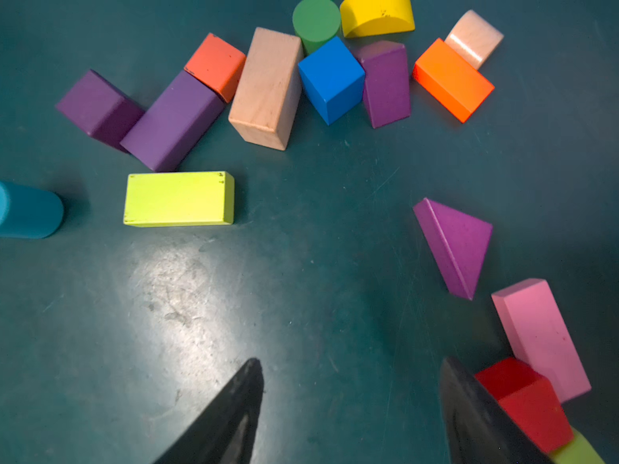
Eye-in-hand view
<question>Which vertical edge of the picture, right or left, is furthest from the red block at (520, 388)?
1: right 2: left</question>
<answer>2</answer>
<question>If a tool sweeps the purple cube at (174, 123) leftward in the camera image, does the purple cube at (174, 123) get closer to the red block at (520, 388)?
1: yes 2: no</question>
<answer>2</answer>
<question>Scanning upward from the bottom edge of the image, which of the red block at (520, 388) or the purple cube at (174, 123) do you hit first?
1: the red block 2: the purple cube</question>
<answer>1</answer>
<question>Which direction, left or right, do you sweep the pink block at (526, 304) to get it closer to the gripper, as the camera sees it?
1: right 2: left</question>
<answer>2</answer>
<question>If a level laser beam moves upward across the image from its bottom, which of the purple cube at (174, 123) or the red block at (520, 388) does it cross first?
1: the purple cube 2: the red block</question>
<answer>2</answer>
